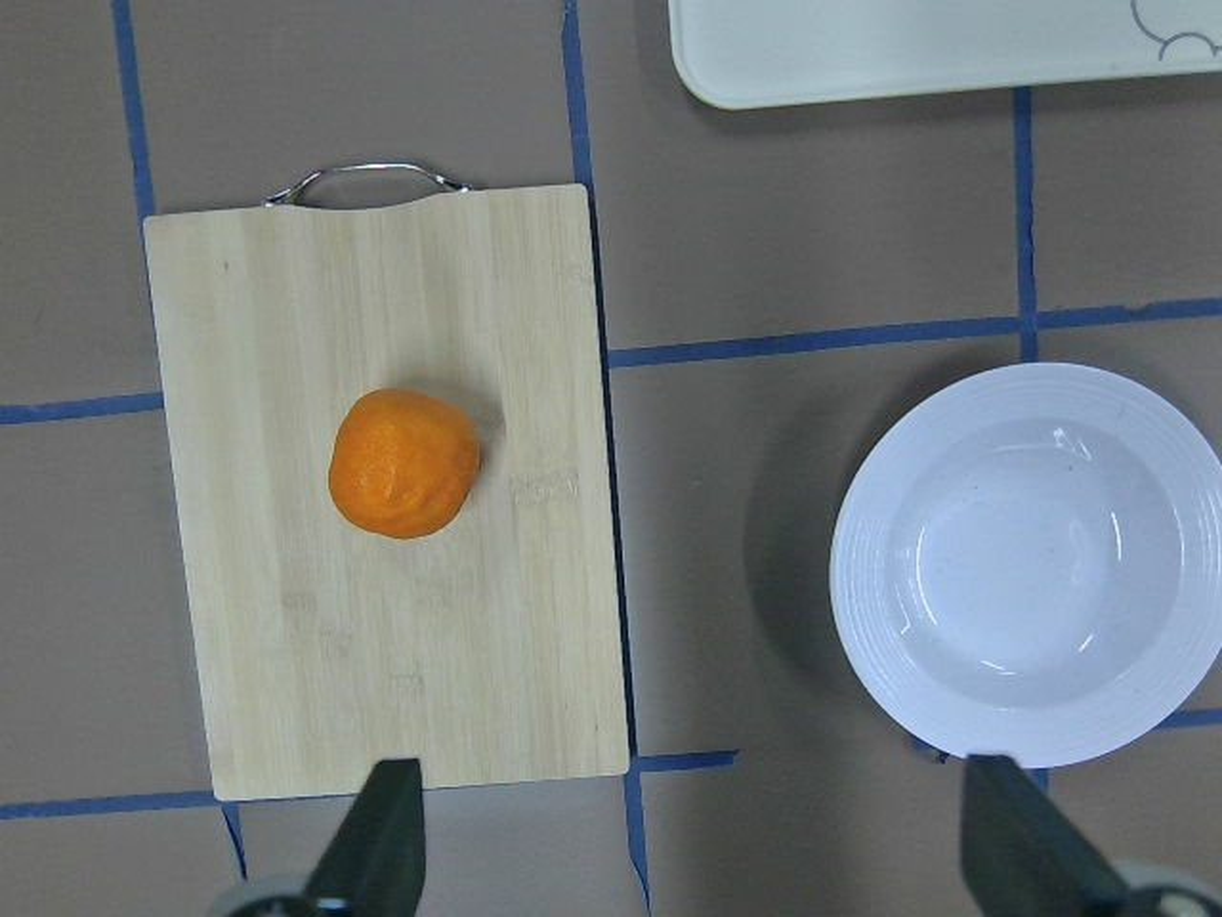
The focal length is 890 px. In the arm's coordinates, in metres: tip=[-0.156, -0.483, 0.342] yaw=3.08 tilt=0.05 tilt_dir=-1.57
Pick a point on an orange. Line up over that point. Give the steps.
Orange: pixel (405, 463)
Going straight down, the gripper lands at: (645, 524)
Offset right in the picture ≈ -0.115 m
Offset up in the picture ≈ 0.042 m
Picture right, in the arm's axes = (cos(yaw), sin(yaw)) = (cos(3.08), sin(3.08)) = (-0.998, 0.062)
Picture up, in the arm's axes = (-sin(yaw), cos(yaw)) = (-0.062, -0.998)
Move = offset right × picture right + offset up × picture up = -0.115 × (-0.998, 0.062) + 0.042 × (-0.062, -0.998) = (0.112, -0.049) m
Goal = tip + move = (-0.156, -0.483) + (0.112, -0.049) = (-0.044, -0.532) m
Length of the move = √(0.112² + (-0.049)²) = 0.122 m
Lined up to begin with (within 0.02 m)? 0.122 ≥ 0.02, so no
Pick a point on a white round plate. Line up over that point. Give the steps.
White round plate: pixel (1028, 539)
Going straight down, the gripper lands at: (645, 524)
Offset right in the picture ≈ 0.217 m
Offset up in the picture ≈ -0.013 m
Picture right, in the arm's axes = (cos(yaw), sin(yaw)) = (cos(3.08), sin(3.08)) = (-0.998, 0.062)
Picture up, in the arm's axes = (-sin(yaw), cos(yaw)) = (-0.062, -0.998)
Move = offset right × picture right + offset up × picture up = 0.217 × (-0.998, 0.062) + (-0.013) × (-0.062, -0.998) = (-0.216, 0.026) m
Goal = tip + move = (-0.156, -0.483) + (-0.216, 0.026) = (-0.372, -0.457) m
Length of the move = √((-0.216)² + 0.026²) = 0.218 m
Lined up to begin with (within 0.02 m)? 0.218 ≥ 0.02, so no
